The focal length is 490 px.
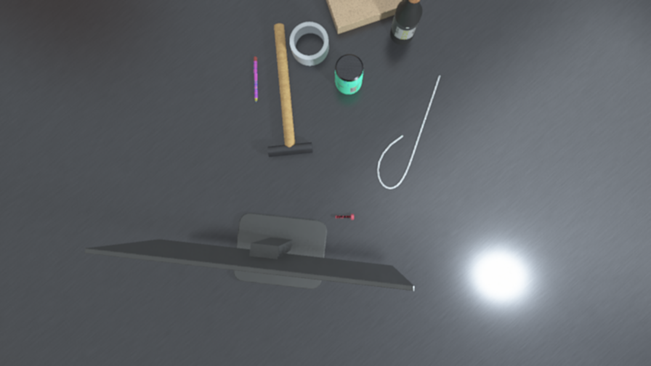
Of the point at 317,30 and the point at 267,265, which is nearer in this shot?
the point at 267,265

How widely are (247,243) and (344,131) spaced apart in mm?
370

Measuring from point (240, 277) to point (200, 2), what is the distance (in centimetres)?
71.5

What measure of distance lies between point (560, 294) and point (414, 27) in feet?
2.413

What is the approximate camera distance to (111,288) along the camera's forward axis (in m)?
1.242

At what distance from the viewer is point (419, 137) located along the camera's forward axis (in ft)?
4.083

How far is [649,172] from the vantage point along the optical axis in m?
1.221

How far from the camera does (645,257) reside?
1.208m

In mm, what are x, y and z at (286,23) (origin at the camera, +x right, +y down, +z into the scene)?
(-100, -411, 1275)

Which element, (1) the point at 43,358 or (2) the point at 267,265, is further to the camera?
(1) the point at 43,358

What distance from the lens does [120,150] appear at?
49.83 inches

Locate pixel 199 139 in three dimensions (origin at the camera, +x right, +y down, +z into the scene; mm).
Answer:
(-321, -112, 1261)

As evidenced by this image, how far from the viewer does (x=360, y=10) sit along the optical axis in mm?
1230

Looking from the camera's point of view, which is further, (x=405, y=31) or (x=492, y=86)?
(x=492, y=86)

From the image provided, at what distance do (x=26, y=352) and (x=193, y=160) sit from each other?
63.4 centimetres

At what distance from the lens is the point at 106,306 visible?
1240 mm

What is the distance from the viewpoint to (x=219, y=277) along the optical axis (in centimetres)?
123.6
